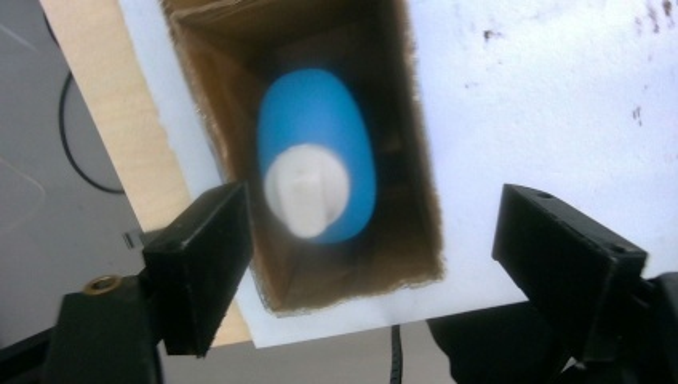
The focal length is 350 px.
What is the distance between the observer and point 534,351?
446mm

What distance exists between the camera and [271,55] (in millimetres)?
292

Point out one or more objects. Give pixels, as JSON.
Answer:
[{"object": "blue bottle", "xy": [315, 151]}, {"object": "white cap", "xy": [307, 192]}]

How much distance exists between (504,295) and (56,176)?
4.438 ft

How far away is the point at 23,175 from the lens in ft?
3.732

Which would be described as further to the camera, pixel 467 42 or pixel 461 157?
pixel 461 157

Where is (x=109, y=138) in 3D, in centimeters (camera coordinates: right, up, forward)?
(-24.3, 5.7, 36.4)

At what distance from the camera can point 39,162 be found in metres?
1.120

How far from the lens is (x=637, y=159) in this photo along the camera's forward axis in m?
0.302

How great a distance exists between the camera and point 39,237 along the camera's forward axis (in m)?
1.199

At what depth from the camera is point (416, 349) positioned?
42.90 inches

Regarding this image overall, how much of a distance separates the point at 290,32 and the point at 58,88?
1153 mm

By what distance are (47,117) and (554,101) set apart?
4.437 ft

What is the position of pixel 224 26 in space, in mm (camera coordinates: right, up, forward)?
(-60, 87, 181)

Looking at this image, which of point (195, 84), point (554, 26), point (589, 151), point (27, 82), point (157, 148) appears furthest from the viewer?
point (27, 82)

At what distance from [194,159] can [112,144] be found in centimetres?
9.9

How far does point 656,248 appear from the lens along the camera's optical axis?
32.3 cm

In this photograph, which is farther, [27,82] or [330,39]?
[27,82]
